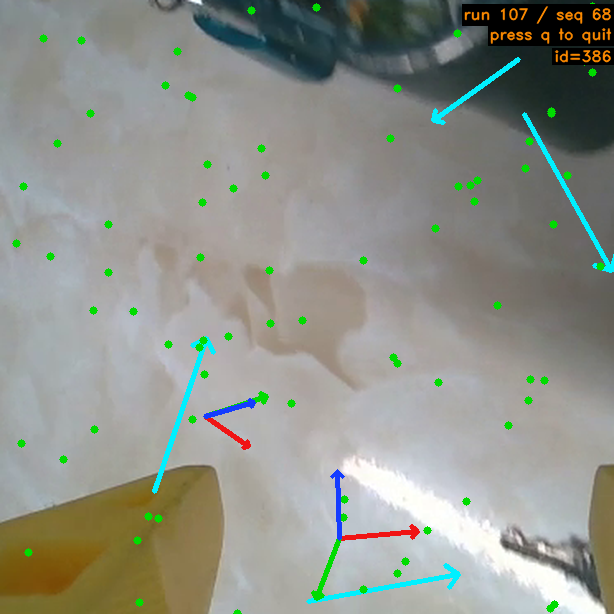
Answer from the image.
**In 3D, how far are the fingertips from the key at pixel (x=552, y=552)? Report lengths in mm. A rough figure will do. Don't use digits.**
fifty-seven millimetres

